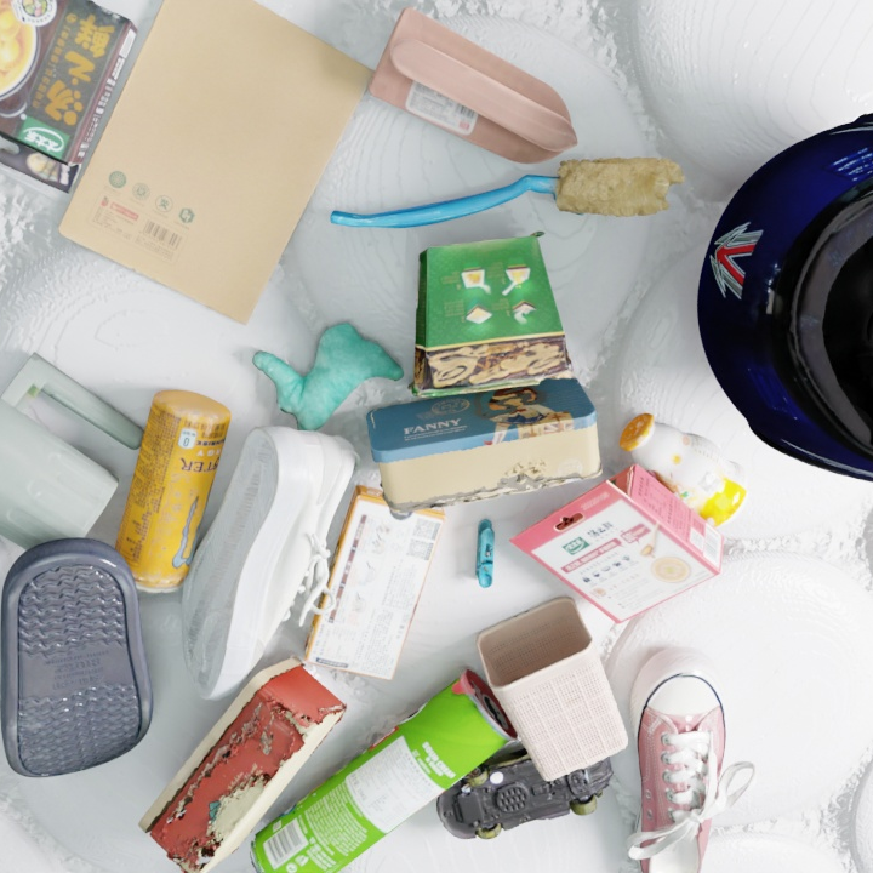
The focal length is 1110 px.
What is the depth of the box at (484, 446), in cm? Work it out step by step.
Edges: (373, 460), (596, 417)
Physical span: about 17.2 cm
Span in pixels = sqrt((596 - 373)^2 + (460 - 417)^2) = 227 px
Distance from the camera = focal length * physical span / span in pixels = 1110 * 17.2 / 227 = 84.1 cm
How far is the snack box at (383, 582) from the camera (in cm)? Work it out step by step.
Edges: (379, 492), (321, 667)
Physical span: about 14.9 cm
Span in pixels = sqrt((379 - 321)^2 + (667 - 492)^2) = 184 px
Distance from the camera = focal length * physical span / span in pixels = 1110 * 14.9 / 184 = 89.9 cm
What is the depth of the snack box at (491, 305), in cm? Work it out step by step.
Edges: (491, 240), (491, 391)
Physical span: about 10.9 cm
Span in pixels = 391 - 240 = 151 px
Distance from the camera = focal length * physical span / span in pixels = 1110 * 10.9 / 151 = 80.1 cm
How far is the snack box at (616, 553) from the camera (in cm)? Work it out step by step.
Edges: (511, 540), (722, 545)
Physical span: about 16.7 cm
Span in pixels = sqrt((722 - 511)^2 + (545 - 540)^2) = 211 px
Distance from the camera = focal length * physical span / span in pixels = 1110 * 16.7 / 211 = 87.9 cm
